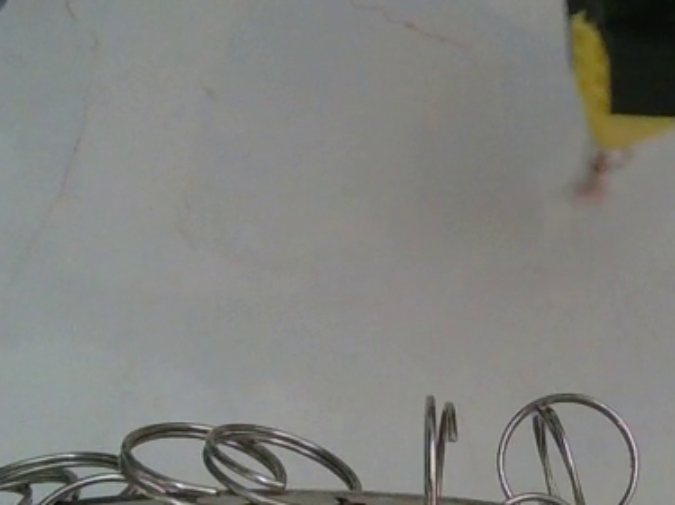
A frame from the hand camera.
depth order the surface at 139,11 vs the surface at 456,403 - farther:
the surface at 139,11
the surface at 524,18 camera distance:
516 mm
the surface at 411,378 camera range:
320 mm
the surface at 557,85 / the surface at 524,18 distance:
64 mm
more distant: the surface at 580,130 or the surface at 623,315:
the surface at 580,130
